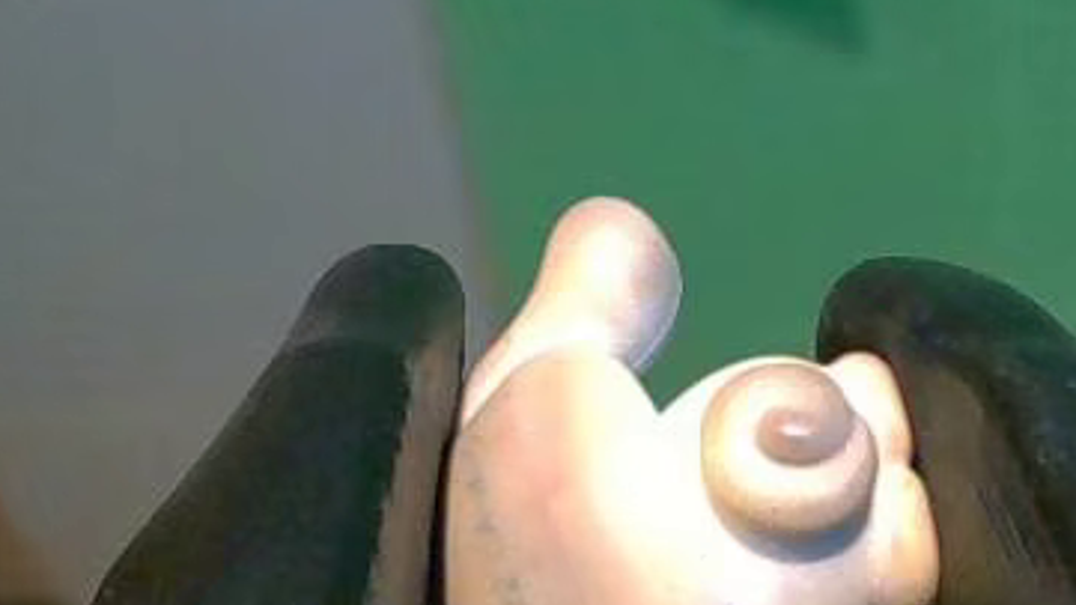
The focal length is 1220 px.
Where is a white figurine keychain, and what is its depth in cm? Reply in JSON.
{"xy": [654, 567], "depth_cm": 7.3}
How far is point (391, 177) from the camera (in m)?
0.409
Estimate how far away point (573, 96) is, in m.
0.365
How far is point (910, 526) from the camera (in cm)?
8.0
